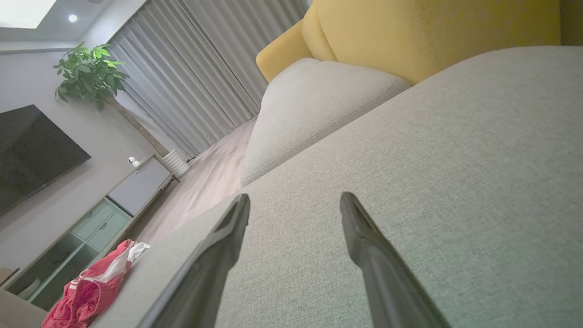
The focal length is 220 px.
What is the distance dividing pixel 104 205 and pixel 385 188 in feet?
8.478

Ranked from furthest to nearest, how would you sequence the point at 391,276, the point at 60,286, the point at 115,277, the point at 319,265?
1. the point at 60,286
2. the point at 115,277
3. the point at 319,265
4. the point at 391,276

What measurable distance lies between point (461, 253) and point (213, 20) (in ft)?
12.887

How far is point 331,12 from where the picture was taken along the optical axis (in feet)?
3.310

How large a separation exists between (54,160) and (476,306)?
3.102m

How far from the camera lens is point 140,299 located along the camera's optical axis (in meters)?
0.355

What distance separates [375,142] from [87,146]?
130.65 inches

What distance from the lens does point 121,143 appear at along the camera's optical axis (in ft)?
9.595

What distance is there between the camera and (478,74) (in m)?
0.307

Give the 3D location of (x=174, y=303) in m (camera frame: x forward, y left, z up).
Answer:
(0.058, 0.031, -0.032)

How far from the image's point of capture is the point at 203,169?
2816 millimetres

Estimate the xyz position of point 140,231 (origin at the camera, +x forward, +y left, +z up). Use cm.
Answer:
(230.7, 157.5, -51.2)

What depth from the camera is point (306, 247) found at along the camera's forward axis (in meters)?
0.234

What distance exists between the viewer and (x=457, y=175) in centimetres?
19.8

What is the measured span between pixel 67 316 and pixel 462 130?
0.720m

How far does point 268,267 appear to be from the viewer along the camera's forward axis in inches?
9.53

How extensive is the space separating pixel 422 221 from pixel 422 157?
8.4 cm

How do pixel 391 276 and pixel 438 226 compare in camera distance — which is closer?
pixel 391 276

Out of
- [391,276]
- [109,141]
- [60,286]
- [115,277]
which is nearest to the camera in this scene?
[391,276]

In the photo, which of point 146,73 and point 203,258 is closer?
point 203,258

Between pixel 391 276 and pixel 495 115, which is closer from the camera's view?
pixel 391 276

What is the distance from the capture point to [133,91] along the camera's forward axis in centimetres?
347.4

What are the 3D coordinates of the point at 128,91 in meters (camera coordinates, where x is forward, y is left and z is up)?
(3.462, 2.571, 1.438)
